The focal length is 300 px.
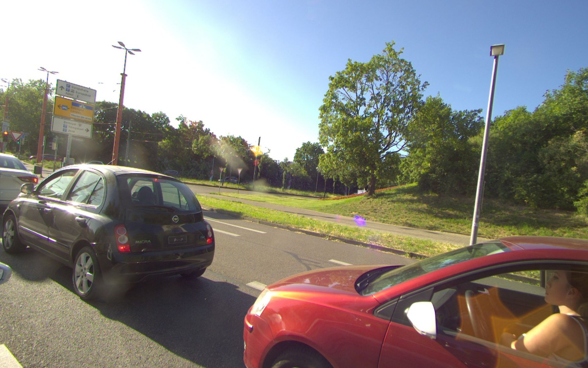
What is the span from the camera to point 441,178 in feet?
68.1

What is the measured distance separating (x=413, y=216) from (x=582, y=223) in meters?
7.63

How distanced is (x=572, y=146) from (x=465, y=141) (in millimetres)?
5357

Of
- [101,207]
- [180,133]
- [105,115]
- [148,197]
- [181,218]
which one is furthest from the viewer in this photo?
[180,133]

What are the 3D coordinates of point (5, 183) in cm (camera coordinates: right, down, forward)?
(-685, -20, 715)

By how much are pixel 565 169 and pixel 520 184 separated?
210cm

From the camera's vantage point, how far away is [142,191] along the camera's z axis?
4606mm

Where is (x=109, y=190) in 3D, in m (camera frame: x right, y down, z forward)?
(-2.24, -0.02, 3.64)

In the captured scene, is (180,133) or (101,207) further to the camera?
(180,133)

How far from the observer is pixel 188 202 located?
435cm

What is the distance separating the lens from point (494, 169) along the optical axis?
1890cm

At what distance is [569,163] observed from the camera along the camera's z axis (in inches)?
653

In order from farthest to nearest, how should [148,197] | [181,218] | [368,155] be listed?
[368,155] > [148,197] > [181,218]

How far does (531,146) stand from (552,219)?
17.9 feet

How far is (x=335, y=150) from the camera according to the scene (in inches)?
818

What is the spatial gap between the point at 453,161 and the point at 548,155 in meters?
5.05

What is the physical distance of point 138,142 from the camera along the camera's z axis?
6301 centimetres

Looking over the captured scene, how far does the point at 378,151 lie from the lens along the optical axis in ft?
75.9

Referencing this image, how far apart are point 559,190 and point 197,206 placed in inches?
778

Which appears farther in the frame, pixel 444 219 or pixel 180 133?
pixel 180 133

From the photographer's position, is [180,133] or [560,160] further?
[180,133]

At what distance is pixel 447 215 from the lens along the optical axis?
1744 centimetres

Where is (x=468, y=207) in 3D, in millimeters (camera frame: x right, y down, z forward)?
(10349, 895, 18082)
